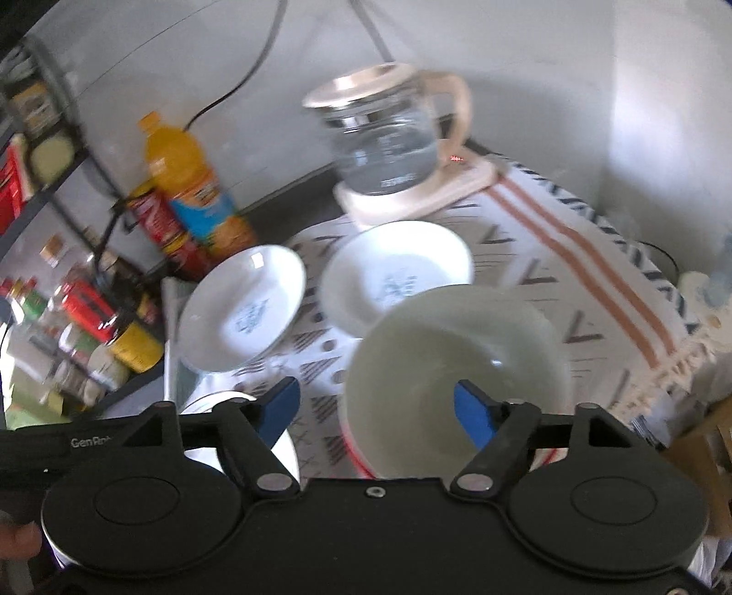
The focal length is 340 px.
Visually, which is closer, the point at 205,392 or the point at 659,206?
the point at 205,392

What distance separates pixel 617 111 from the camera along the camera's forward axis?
2.180 feet

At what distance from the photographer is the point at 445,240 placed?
1.273 feet

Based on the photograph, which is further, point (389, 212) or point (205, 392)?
point (389, 212)

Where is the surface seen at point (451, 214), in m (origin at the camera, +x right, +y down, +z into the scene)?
(0.103, -0.119, 0.446)

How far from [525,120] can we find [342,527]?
79.7cm

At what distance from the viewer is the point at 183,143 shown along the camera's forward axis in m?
0.361

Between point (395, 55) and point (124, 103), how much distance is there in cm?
42.7

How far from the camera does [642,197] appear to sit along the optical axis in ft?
2.447

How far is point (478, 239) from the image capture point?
410 millimetres

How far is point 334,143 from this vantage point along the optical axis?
398mm

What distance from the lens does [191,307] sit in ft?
1.450

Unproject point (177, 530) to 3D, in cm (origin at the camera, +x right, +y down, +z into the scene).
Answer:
(-3.1, 3.6, 3.8)

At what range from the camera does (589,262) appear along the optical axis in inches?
13.35

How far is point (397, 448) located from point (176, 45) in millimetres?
550

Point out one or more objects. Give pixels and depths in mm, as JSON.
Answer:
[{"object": "red can", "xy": [160, 228], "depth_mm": 433}]

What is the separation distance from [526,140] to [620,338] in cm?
56.6

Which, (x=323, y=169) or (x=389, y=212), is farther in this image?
(x=323, y=169)
